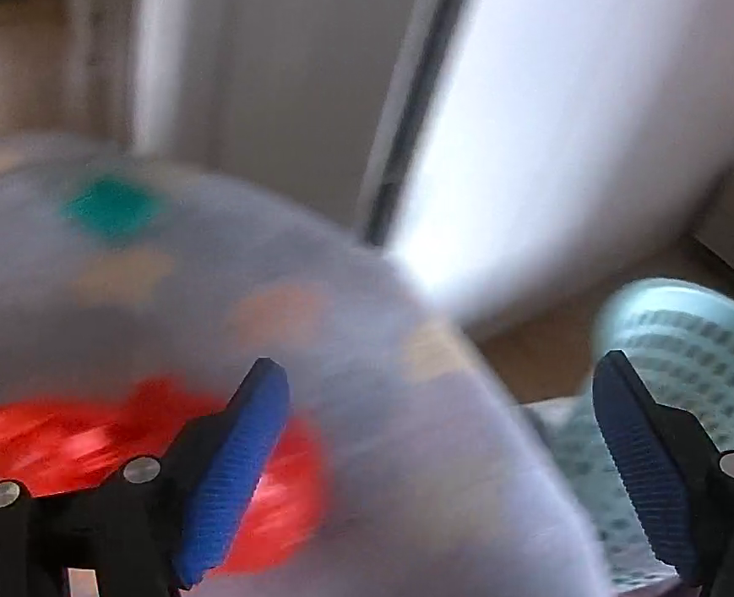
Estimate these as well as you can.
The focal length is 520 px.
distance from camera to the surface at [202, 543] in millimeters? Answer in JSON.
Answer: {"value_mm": 74}
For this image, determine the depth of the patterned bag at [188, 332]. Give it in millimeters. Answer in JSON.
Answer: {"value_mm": 244}
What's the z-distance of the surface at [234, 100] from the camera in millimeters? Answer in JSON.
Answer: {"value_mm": 992}
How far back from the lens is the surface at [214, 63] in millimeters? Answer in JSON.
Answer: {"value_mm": 960}
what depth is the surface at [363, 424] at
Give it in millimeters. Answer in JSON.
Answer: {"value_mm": 235}
